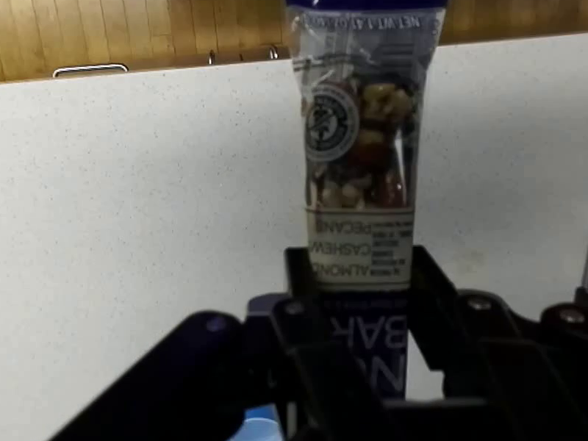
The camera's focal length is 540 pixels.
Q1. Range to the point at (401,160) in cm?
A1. 14.3 cm.

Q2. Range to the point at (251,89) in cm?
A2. 65.2 cm.

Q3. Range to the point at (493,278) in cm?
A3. 78.7 cm.

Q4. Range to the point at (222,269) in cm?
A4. 73.6 cm.

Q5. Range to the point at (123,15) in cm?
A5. 138.3 cm.

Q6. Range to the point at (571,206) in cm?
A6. 75.6 cm.

